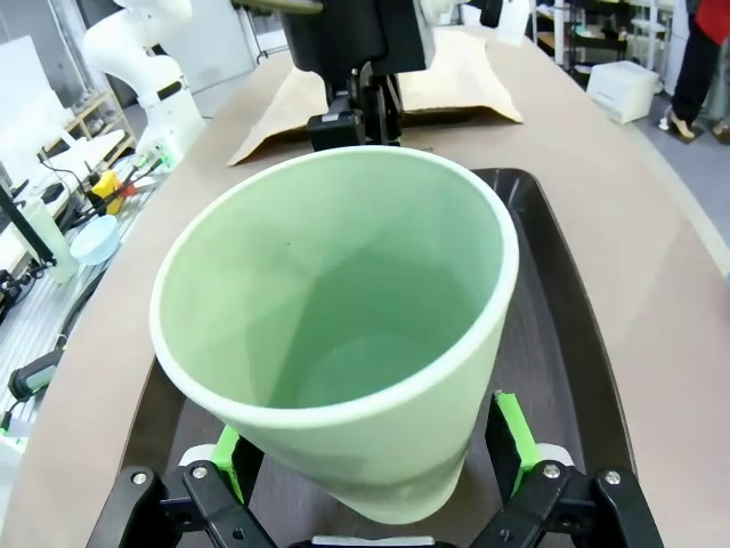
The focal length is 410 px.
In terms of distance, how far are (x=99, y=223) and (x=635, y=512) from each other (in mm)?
870

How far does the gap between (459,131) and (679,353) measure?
0.333 meters

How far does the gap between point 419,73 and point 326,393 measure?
0.526 metres

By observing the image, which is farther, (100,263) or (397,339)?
(100,263)

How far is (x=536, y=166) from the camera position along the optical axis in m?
0.376

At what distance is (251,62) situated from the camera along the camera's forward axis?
12.654 ft

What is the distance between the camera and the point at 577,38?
2169 millimetres

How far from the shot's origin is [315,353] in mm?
154

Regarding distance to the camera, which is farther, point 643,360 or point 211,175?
point 211,175

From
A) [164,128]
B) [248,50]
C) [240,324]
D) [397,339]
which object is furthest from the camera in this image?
[248,50]

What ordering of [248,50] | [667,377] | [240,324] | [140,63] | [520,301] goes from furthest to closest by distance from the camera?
[248,50] → [140,63] → [520,301] → [667,377] → [240,324]

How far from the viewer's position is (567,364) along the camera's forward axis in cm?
22.7

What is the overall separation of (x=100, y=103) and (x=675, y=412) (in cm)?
374.8

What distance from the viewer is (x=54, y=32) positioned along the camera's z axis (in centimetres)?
226.6

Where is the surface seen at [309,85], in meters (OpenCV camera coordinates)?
(-0.096, -0.317, 0.606)

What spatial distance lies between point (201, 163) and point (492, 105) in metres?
0.389

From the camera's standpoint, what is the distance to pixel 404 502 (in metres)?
0.131

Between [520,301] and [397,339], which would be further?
[520,301]

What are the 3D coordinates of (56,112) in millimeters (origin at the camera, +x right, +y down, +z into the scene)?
(-999, -545, 967)

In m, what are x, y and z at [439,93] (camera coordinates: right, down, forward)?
(0.088, -0.239, 0.478)

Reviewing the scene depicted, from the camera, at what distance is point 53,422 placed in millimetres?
270

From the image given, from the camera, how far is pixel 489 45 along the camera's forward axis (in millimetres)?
673

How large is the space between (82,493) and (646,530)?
328mm
